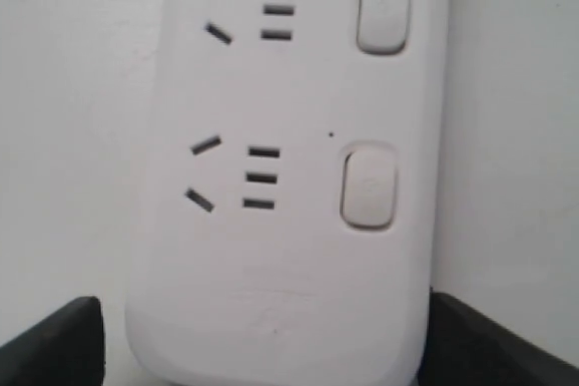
Input: To avoid a collision with the switch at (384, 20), should the gripper sidestep left or right?
Output: Left.
Input: Which way, left or right, should the power strip be dragged across the image to reach the switch?
Output: Right.
Input: Looking at this image, if the gripper moves 1 centimetre forward, will the fingertips stop short of the switch? Answer yes or no.
Output: Yes.
